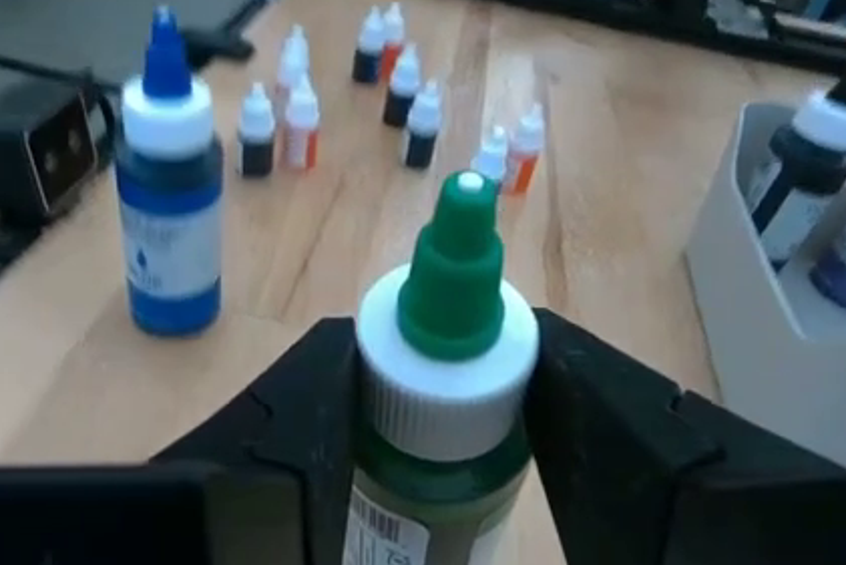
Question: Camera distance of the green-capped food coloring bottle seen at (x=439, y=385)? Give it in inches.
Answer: 3.4

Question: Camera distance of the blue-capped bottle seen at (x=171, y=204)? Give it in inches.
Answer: 8.3

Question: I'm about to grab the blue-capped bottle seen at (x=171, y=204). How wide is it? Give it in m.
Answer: 0.033

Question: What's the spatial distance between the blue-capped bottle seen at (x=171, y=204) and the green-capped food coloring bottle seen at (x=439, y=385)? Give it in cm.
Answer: 14.8

